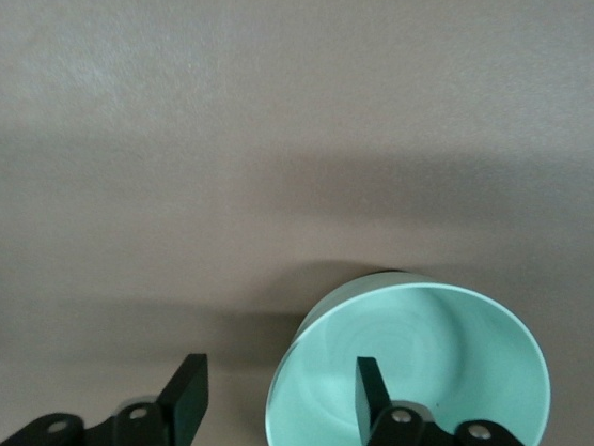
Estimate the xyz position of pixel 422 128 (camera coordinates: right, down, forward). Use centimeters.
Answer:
(5.6, -4.2, 18.5)

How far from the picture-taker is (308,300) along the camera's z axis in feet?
0.669

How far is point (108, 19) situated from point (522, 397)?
0.802 feet

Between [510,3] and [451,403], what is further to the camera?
[451,403]

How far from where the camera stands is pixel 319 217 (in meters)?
0.194

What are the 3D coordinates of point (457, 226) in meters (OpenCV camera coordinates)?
(0.077, 0.002, 0.196)

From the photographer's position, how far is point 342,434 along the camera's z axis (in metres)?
0.216

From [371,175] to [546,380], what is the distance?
4.54 inches

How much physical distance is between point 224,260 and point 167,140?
0.199ft

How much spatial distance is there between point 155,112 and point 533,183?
176 mm

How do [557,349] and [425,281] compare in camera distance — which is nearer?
[425,281]

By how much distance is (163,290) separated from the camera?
0.202m

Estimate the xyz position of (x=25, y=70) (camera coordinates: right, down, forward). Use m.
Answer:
(-0.116, -0.065, 0.179)

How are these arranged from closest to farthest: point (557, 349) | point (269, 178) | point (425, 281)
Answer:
point (425, 281) < point (269, 178) < point (557, 349)

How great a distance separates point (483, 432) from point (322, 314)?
0.079m

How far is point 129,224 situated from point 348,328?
117mm

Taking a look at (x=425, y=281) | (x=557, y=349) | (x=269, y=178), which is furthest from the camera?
(x=557, y=349)

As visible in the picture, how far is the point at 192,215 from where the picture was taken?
19.4 centimetres

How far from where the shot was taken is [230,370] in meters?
0.213

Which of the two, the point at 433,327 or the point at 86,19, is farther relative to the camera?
the point at 433,327

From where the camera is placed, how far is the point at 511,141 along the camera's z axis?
7.35 inches

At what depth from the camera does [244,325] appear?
207mm

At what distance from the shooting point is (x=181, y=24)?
175mm
